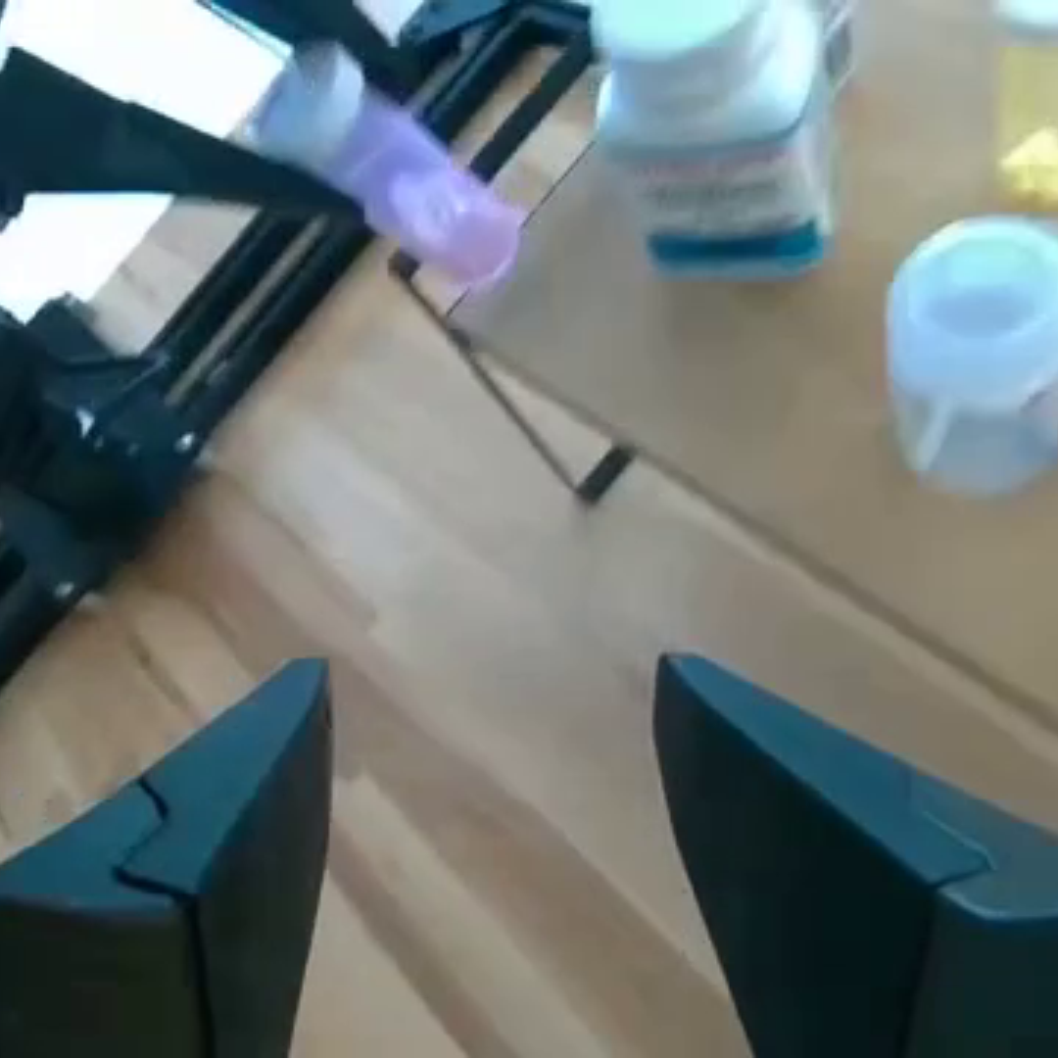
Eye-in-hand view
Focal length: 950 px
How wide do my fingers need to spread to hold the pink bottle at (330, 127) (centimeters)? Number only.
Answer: 2.4
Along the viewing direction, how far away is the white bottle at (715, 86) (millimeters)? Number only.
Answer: 204
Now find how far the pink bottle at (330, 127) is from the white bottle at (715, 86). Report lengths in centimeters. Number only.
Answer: 8.5
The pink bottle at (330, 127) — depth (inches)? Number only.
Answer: 8.6
